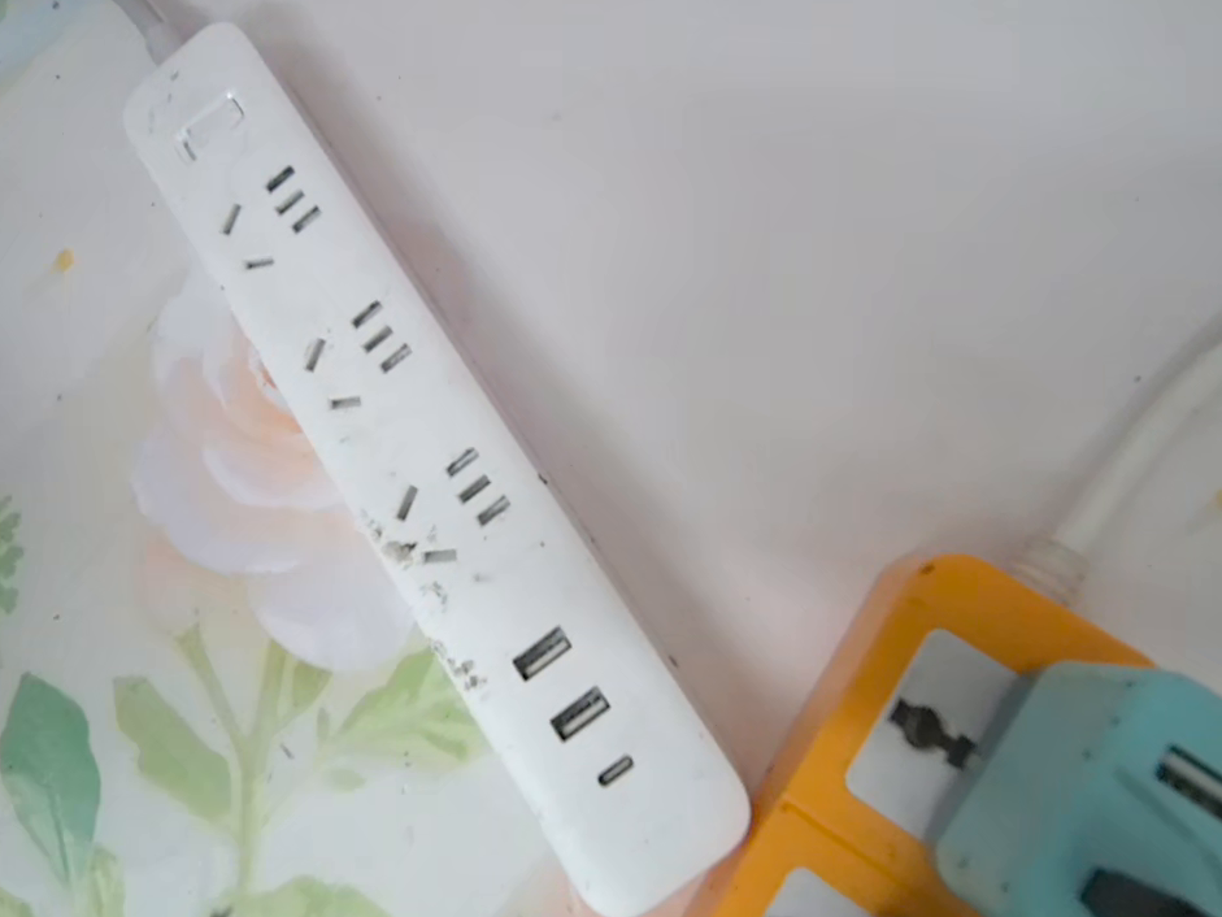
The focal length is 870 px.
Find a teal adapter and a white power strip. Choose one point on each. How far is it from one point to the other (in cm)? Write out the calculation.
Teal adapter: at (1131, 778), depth ≈ 11.4 cm
White power strip: at (577, 703), depth ≈ 18.5 cm
Offset across the image ≈ 6.7 cm
Depth offset = 18.5 - 11.4 = 7.1 cm
Straight-line distance = √(offset across the image² + depth offset²) = √(6.7² + 7.1²) = 9.8 cm
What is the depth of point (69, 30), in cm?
27.3
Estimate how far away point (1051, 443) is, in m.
0.192
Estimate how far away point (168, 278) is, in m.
0.253
